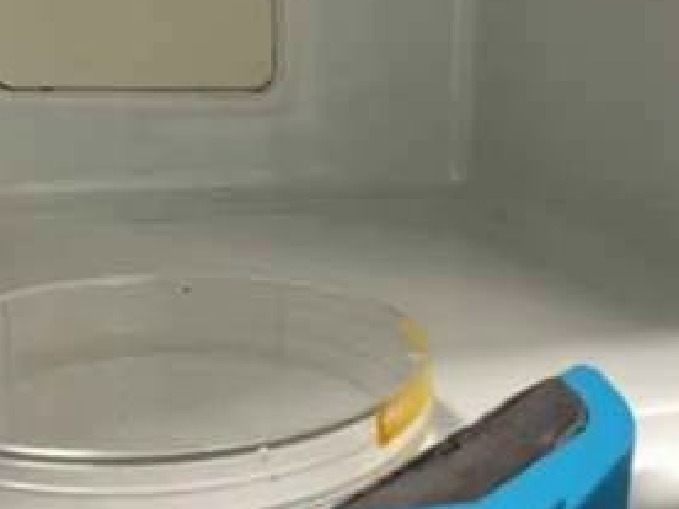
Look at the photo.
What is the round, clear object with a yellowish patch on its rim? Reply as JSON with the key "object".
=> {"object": "clear round dish"}
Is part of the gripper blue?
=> Yes, it is.
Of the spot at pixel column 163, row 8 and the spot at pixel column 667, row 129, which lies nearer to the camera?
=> the spot at pixel column 667, row 129
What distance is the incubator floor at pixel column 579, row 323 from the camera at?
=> around 281 mm
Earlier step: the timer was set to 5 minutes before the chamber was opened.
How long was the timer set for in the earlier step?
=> The timer was set for 5 minutes.
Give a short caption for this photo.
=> Gripper beside a transparent container in a pale chamber
